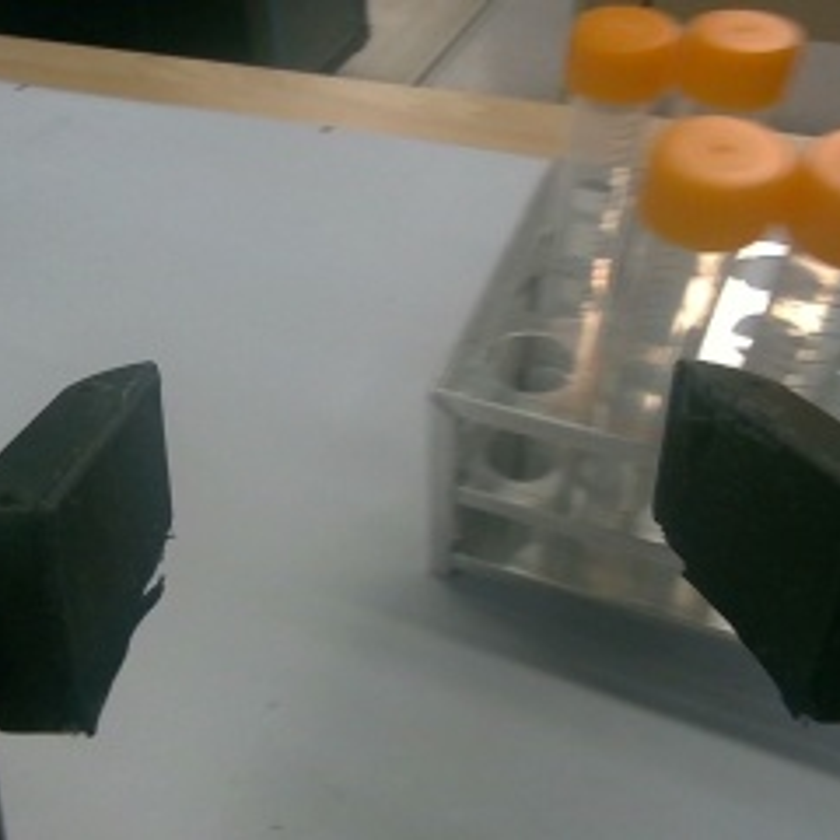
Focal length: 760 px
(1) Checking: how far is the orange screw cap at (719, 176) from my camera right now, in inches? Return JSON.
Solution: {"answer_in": 4.3}
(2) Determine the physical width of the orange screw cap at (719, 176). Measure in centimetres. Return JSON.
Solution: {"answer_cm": 1.9}
